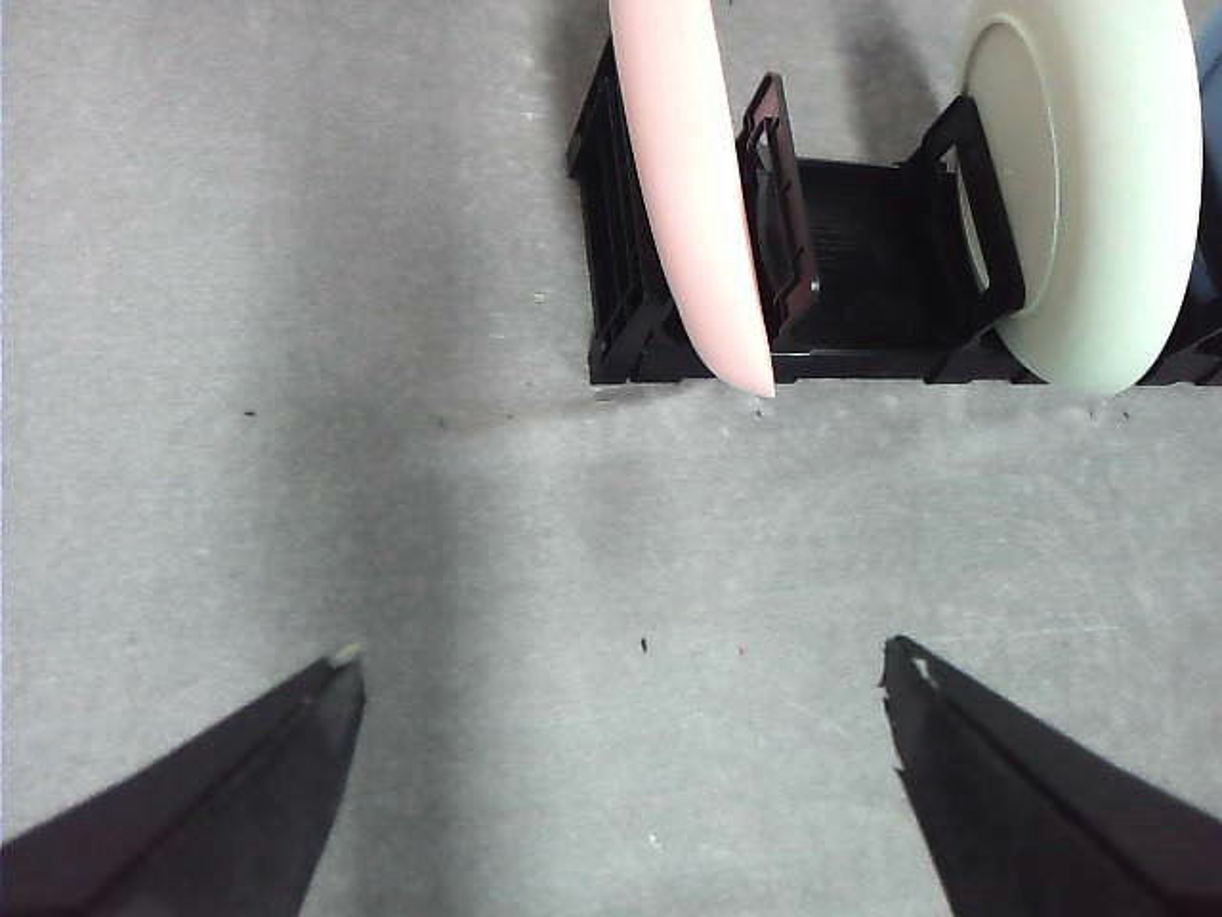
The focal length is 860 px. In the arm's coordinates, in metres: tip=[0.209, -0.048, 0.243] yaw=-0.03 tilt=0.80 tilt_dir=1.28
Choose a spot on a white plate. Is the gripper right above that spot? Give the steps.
White plate: at (1083, 90)
Spot straight below the gripper: (474, 775)
Gap right in the image ≈ 0.169 m
Gap up in the image ≈ 0.204 m
Image right, in the arm's axes = (cos(yaw), sin(yaw)) = (cos(-0.03), sin(-0.03)) = (1.000, -0.030)
Image up, in the arm's axes = (-sin(yaw), cos(yaw)) = (0.030, 1.000)
Move = gap right * image right + gap up * image up = 0.169 * (1.000, -0.030) + 0.204 * (0.030, 1.000) = (0.175, 0.199) m
New position = tip + move = (0.209, -0.048) + (0.175, 0.199) = (0.384, 0.151) m
Length of the move = sqrt(0.175^2 + 0.199^2) = 0.265 m
Lined up (within 0.02 m)? 0.265 >= 0.02, so no
